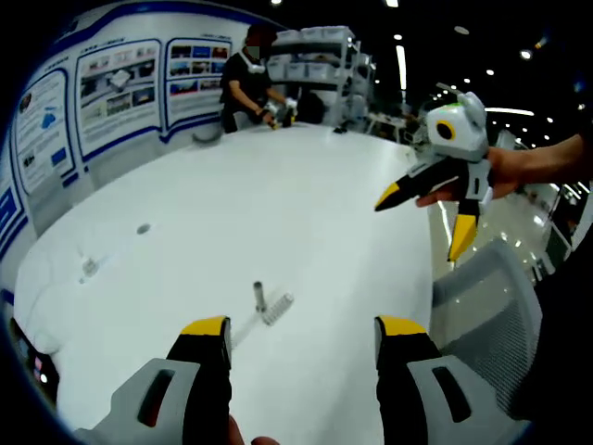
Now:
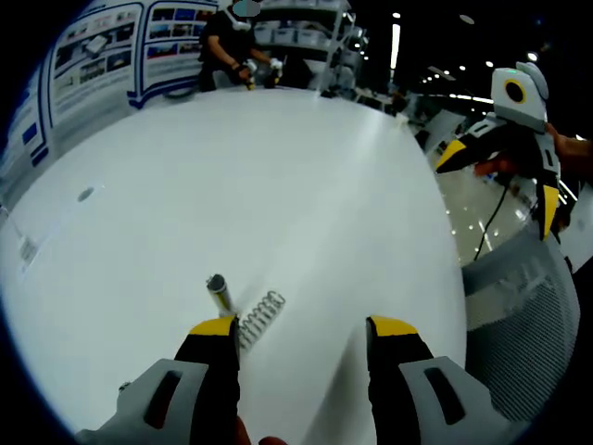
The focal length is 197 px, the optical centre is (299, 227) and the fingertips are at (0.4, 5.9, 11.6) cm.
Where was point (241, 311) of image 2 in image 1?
[268, 305]
